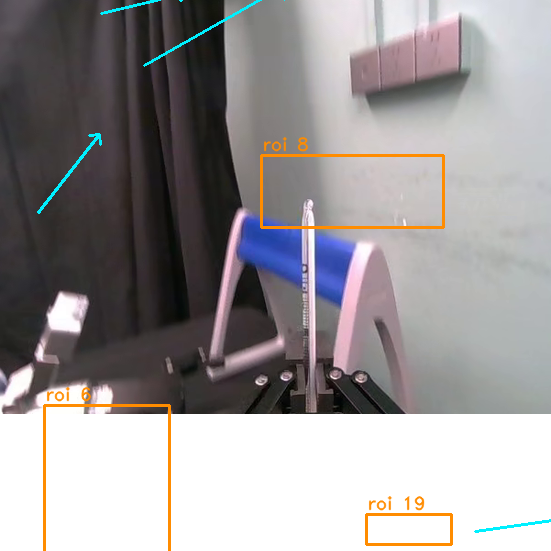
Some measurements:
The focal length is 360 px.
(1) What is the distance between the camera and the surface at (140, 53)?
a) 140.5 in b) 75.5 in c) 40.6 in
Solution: c
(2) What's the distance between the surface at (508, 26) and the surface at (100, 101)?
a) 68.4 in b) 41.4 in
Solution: b
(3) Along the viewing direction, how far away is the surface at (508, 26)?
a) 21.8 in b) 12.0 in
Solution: a
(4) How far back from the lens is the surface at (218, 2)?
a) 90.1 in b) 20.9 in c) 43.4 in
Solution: c
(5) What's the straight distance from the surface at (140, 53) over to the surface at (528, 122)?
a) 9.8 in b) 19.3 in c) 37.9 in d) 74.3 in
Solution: c
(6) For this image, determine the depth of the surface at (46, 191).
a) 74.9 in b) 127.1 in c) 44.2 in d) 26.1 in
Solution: c
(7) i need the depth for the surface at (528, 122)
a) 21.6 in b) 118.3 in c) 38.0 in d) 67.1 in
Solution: a
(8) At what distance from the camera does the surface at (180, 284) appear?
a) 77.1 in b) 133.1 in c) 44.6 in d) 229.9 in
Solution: c
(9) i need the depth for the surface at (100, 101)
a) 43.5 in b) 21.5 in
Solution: a
